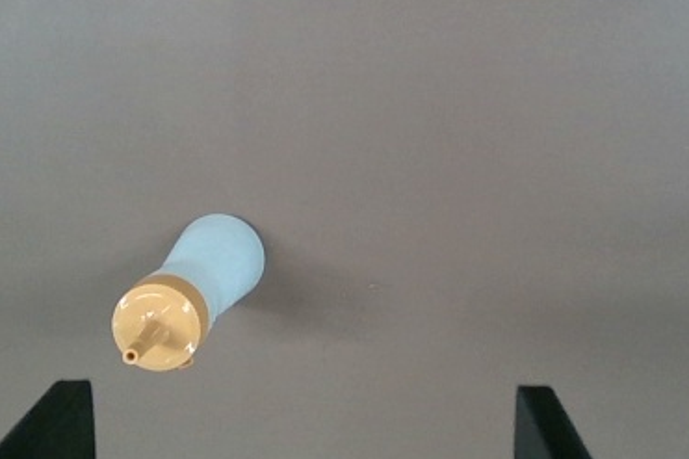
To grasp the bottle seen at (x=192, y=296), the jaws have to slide left.
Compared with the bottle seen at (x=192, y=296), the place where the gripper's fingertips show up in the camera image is lower.
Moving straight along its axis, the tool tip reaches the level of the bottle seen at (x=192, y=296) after 10 in.
